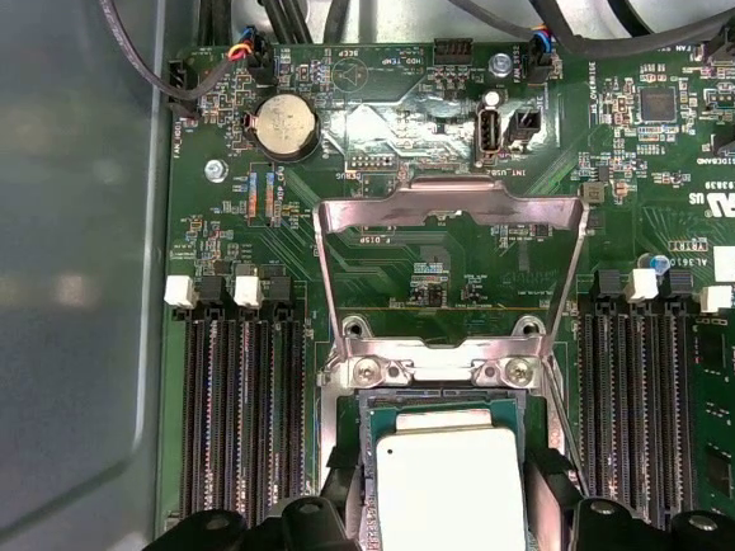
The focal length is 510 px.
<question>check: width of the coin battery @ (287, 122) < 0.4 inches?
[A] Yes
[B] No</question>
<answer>B</answer>
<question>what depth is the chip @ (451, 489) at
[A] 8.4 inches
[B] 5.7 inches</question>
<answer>B</answer>
